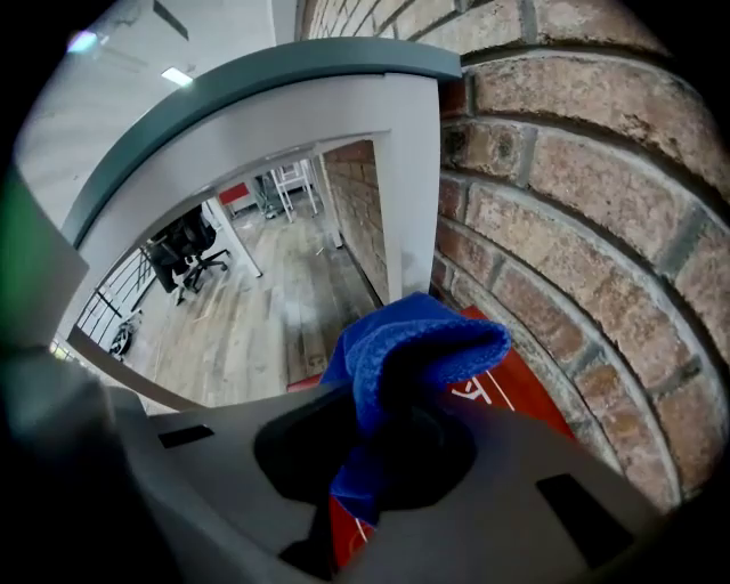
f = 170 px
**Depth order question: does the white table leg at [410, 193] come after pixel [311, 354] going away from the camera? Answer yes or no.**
No

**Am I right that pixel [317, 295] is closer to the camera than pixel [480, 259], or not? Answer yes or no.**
No

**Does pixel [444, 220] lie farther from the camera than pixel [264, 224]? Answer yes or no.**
No

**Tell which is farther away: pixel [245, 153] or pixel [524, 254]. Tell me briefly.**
Pixel [524, 254] is the more distant one.

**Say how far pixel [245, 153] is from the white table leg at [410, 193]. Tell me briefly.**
Looks like 15 cm.

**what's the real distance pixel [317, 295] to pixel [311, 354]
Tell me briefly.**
About 38 cm.

